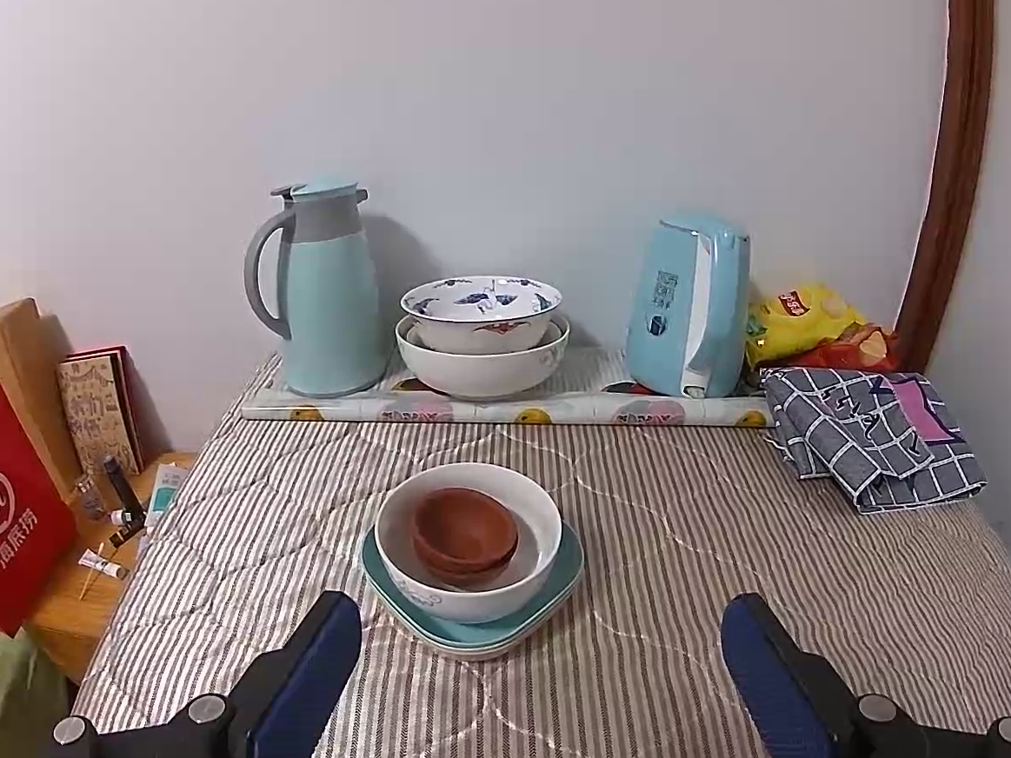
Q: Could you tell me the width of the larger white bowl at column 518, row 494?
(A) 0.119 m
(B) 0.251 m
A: A
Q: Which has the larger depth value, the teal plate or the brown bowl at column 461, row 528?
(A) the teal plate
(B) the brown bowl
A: B
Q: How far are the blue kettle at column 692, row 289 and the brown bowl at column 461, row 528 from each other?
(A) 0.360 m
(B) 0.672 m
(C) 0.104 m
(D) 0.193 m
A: A
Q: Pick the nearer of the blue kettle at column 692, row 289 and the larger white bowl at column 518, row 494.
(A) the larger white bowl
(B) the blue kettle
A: A
